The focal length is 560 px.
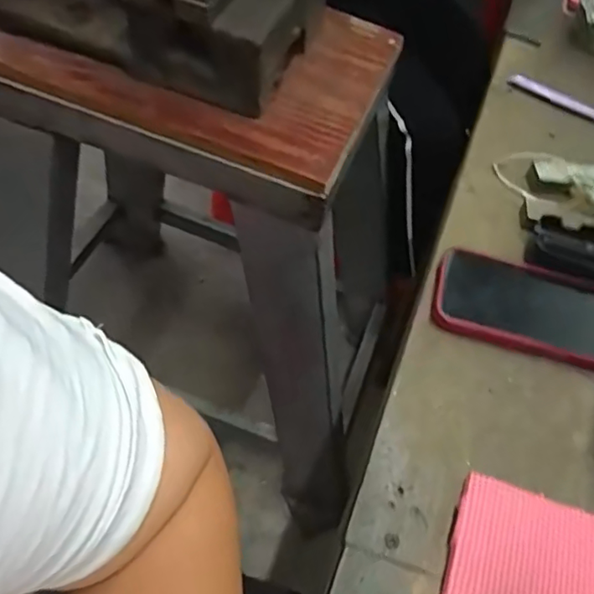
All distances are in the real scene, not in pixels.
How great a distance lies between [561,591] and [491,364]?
0.160 metres

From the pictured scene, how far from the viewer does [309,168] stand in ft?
1.847

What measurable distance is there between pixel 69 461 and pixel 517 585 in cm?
24.6

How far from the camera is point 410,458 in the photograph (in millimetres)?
350

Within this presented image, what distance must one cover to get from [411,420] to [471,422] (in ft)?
0.143

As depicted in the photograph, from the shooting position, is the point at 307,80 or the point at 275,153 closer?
the point at 275,153

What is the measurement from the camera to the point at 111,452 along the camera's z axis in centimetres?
22.1

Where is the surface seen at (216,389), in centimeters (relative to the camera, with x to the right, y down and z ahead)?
(-16.0, 19.3, 116.0)

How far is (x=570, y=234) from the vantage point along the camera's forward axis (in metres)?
0.469

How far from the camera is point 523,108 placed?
60.9cm

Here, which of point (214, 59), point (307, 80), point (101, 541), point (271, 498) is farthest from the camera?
point (271, 498)

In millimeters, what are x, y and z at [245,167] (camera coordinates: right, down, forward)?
(-48, -124, 575)

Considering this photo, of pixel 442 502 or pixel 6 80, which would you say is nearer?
pixel 442 502

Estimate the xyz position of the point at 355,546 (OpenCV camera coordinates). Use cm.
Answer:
(3.5, 14.8, 31.5)

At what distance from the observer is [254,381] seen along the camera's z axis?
1156mm

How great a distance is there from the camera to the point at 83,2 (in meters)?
0.614

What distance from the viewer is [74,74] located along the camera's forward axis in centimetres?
60.5

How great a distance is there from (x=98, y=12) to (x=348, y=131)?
0.275 meters

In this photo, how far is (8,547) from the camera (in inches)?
7.13

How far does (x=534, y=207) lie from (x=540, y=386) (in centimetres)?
17.2

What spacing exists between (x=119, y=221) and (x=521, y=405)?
3.299 feet

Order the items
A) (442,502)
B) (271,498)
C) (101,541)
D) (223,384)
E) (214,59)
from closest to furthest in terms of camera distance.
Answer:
(101,541) → (442,502) → (214,59) → (271,498) → (223,384)

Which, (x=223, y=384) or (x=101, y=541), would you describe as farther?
(x=223, y=384)
